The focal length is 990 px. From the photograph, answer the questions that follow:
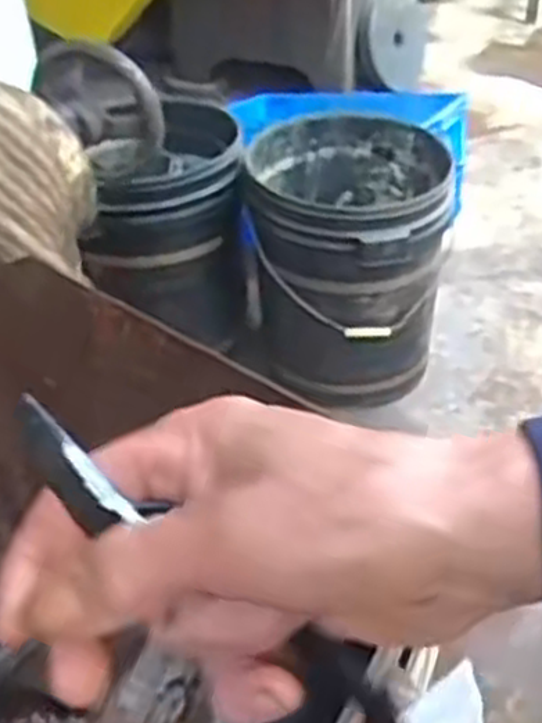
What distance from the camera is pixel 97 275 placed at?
1.815 metres

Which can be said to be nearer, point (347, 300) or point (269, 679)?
point (269, 679)

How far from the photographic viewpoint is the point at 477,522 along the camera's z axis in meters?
0.253

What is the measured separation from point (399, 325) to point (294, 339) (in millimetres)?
204

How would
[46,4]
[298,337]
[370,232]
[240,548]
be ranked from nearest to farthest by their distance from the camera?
1. [240,548]
2. [370,232]
3. [298,337]
4. [46,4]

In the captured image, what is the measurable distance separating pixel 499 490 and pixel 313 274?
4.708 ft

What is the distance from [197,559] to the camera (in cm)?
25.7

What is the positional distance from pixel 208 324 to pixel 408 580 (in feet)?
5.353

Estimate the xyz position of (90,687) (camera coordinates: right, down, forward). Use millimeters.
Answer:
(-50, 91, 281)

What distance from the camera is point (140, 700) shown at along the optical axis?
1.199 ft

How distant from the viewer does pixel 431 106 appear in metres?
2.318

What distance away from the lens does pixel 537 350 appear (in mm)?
2017

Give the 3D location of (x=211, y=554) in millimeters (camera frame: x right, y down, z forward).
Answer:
(-15, 49, 256)

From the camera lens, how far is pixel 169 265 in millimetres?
1810

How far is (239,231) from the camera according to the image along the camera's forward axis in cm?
181.7

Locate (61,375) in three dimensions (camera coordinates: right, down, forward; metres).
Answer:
(-0.107, 0.007, 0.521)

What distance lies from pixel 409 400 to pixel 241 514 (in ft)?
5.627

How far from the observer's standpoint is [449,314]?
211.3 cm

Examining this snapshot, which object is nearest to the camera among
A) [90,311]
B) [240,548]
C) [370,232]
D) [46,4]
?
[240,548]

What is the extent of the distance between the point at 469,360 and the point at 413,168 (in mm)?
407

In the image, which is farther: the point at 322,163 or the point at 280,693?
the point at 322,163

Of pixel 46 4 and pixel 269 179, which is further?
pixel 46 4

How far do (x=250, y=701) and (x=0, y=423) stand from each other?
31.9 cm
